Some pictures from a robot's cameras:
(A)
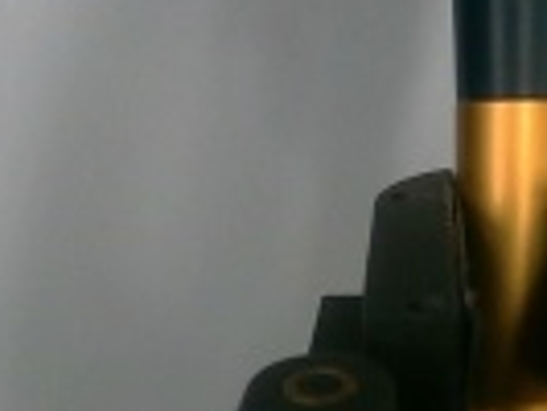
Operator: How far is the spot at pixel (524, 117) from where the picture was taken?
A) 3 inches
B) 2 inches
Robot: A
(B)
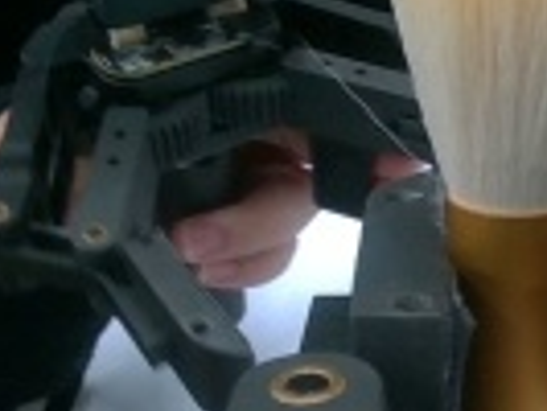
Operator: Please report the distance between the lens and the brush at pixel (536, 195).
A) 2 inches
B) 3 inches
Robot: B
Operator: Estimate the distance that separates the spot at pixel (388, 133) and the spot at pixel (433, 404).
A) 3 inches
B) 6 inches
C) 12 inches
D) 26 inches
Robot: B
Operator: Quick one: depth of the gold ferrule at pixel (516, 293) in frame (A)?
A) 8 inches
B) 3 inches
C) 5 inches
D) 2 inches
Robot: B
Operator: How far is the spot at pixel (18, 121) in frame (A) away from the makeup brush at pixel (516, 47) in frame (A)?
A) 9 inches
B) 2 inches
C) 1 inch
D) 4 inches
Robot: D
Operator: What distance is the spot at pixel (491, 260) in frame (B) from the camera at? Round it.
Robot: 4 inches
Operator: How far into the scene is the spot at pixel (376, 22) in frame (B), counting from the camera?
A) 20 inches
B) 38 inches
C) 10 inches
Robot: C
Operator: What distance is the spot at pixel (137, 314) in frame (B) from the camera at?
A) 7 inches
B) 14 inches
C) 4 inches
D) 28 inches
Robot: A
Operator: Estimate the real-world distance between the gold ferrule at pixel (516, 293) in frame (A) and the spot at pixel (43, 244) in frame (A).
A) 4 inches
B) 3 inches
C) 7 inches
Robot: A
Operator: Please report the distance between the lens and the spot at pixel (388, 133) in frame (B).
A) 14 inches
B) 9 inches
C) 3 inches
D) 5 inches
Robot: B
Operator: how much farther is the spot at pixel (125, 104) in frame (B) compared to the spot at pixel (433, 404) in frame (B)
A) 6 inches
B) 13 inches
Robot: A
